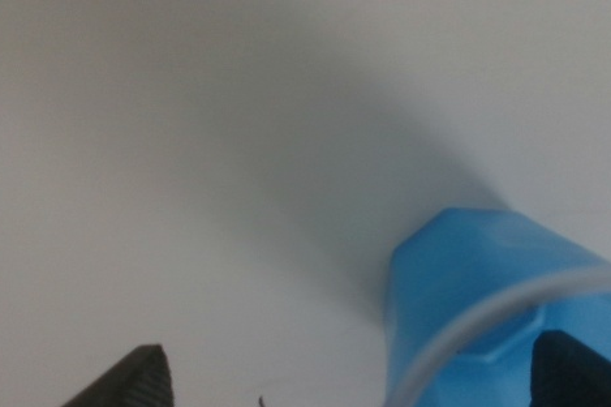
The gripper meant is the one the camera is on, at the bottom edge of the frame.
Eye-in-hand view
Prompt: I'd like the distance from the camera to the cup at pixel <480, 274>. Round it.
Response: ~7 inches

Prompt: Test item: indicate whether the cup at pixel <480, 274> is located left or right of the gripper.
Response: right

